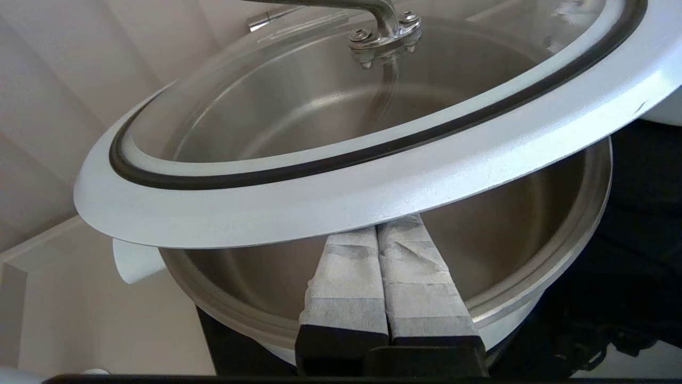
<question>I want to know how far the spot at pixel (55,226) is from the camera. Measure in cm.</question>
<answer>40.5 cm</answer>
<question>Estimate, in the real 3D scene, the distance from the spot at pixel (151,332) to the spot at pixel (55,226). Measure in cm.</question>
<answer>21.4 cm</answer>
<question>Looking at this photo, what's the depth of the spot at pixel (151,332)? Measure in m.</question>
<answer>0.304 m</answer>
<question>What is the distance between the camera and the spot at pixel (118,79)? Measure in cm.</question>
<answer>36.7 cm</answer>
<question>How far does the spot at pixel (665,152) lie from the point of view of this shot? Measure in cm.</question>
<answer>33.2 cm</answer>
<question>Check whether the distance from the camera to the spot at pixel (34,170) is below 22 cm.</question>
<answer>nope</answer>
